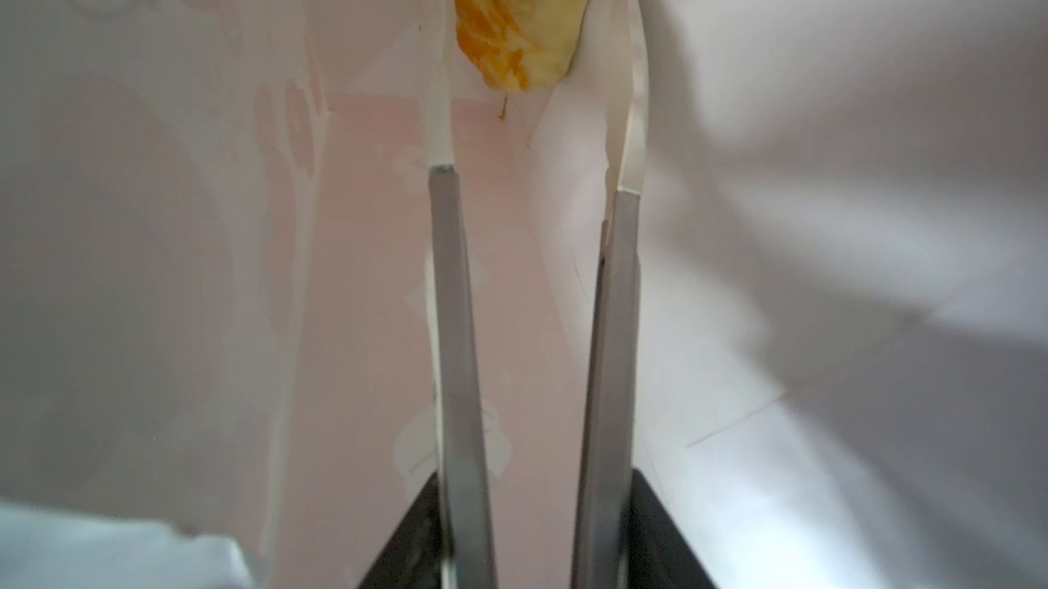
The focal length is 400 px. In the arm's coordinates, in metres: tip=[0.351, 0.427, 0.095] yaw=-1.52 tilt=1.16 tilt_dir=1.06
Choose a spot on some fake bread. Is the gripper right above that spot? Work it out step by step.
Fake bread: at (520, 6)
Where the gripper would land: (735, 433)
Offset right in the picture ~ -0.061 m
Offset up in the picture ~ 0.153 m
Picture right, in the arm's axes = (cos(yaw), sin(yaw)) = (cos(-1.52), sin(-1.52)) = (0.051, -0.999)
Picture up, in the arm's axes = (-sin(yaw), cos(yaw)) = (0.999, 0.051)
Move = offset right * picture right + offset up * picture up = -0.061 * (0.051, -0.999) + 0.153 * (0.999, 0.051) = (0.150, 0.069) m
New position = tip + move = (0.351, 0.427) + (0.150, 0.069) = (0.501, 0.496) m
Distance to move = sqrt(0.150**2 + 0.069**2) = 0.165 m
Lined up (within 0.02 m)? 0.165 >= 0.02, so no
